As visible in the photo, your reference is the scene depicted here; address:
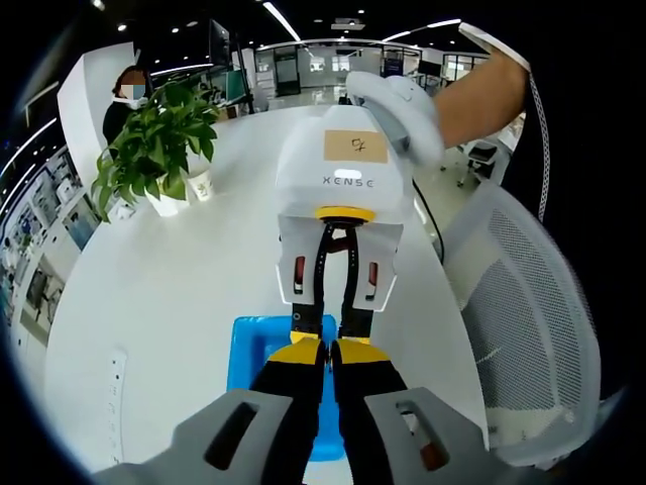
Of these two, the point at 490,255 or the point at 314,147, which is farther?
the point at 490,255

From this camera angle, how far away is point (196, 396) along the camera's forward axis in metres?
0.195

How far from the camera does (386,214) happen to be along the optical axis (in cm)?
9.0

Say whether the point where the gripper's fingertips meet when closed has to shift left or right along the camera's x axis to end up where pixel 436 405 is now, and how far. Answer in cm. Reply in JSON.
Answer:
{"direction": "right", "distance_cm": 3.0}

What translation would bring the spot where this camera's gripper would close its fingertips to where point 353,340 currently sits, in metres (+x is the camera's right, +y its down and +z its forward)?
(0.016, 0.011, 0.026)

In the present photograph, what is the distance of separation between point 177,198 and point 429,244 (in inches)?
21.72

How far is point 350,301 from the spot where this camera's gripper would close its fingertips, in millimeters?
36

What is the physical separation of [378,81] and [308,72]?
5.854 m

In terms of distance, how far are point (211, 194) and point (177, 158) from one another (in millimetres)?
159

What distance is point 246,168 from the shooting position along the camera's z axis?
61.9cm

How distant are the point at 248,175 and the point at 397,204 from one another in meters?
0.597

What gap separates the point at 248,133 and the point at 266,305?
931 millimetres

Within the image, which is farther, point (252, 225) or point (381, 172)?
point (252, 225)

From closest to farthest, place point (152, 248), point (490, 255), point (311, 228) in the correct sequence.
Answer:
point (311, 228)
point (490, 255)
point (152, 248)

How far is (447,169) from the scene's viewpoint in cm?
204.6

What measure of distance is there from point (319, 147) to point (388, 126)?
0.110ft

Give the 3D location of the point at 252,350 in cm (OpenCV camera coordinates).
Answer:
(-9.7, 14.0, 24.3)

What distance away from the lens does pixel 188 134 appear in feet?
1.103

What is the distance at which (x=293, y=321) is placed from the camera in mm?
146

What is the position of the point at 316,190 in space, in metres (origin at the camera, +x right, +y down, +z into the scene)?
(-0.004, -0.020, 0.080)

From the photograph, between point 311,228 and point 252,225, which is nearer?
point 311,228

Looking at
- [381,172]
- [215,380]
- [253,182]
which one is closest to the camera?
[381,172]

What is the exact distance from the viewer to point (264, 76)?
4.042m

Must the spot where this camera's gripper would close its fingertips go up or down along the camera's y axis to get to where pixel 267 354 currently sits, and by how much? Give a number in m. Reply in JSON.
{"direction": "down", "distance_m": 0.087}

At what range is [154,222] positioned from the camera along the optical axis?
0.466 metres

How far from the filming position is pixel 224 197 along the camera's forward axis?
1.674 feet

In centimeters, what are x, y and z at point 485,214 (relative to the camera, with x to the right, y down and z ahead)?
(25.9, -4.7, 27.6)
